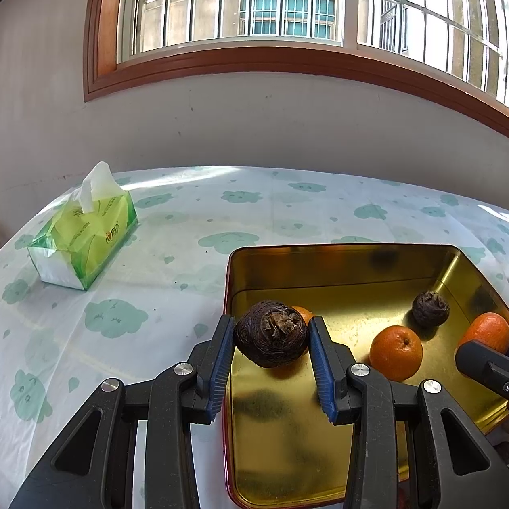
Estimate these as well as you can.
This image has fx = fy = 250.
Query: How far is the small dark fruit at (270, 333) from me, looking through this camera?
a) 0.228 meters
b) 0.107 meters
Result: b) 0.107 meters
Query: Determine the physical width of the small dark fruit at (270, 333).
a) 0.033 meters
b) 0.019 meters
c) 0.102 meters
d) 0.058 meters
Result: a) 0.033 meters
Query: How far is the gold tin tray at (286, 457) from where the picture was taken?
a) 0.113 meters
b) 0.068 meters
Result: a) 0.113 meters
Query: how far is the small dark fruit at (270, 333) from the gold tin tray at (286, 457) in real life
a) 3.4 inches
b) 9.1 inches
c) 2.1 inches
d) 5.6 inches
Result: a) 3.4 inches
